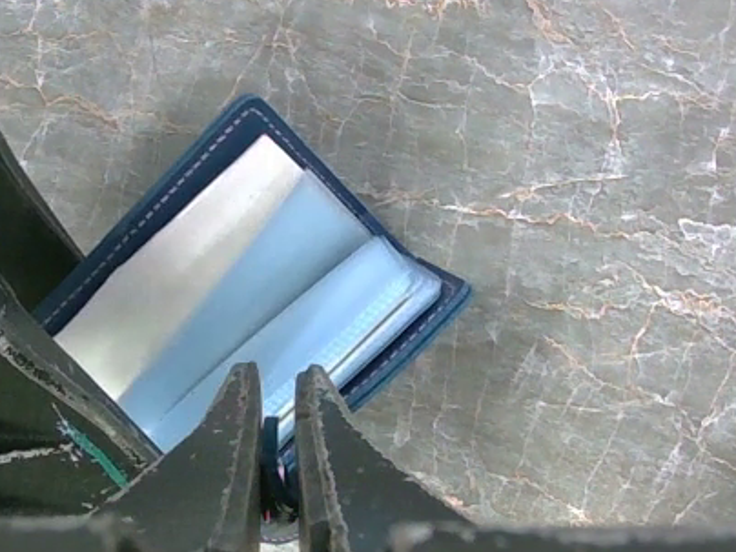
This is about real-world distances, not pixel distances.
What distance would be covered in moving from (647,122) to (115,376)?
0.172 m

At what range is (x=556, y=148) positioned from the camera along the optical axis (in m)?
0.248

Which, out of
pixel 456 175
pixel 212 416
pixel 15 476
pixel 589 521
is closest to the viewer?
pixel 212 416

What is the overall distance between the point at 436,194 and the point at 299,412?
0.144 meters

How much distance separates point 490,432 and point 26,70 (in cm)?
20.8

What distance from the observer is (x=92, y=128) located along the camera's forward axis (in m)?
0.273

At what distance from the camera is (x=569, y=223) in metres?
0.244

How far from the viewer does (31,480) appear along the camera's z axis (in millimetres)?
160

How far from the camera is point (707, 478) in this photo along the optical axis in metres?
0.228

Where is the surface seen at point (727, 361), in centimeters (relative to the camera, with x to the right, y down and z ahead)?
(10.1, 2.4, 23.2)

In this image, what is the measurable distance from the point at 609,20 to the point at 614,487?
0.460 ft

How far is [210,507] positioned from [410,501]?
21mm

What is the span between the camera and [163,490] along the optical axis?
0.279 feet

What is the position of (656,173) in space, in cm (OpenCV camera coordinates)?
(8.5, -3.0, 24.3)

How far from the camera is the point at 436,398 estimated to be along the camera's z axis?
24.2 centimetres

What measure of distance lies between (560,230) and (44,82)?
188mm

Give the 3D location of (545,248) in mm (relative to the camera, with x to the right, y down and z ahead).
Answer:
(53, -8, 244)

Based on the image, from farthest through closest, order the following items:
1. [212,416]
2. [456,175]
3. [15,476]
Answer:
1. [456,175]
2. [15,476]
3. [212,416]

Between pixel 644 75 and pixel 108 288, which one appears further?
pixel 644 75

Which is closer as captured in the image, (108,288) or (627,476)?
(108,288)

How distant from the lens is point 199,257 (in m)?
0.167

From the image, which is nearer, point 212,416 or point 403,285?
point 212,416

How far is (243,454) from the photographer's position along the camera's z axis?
0.321 feet
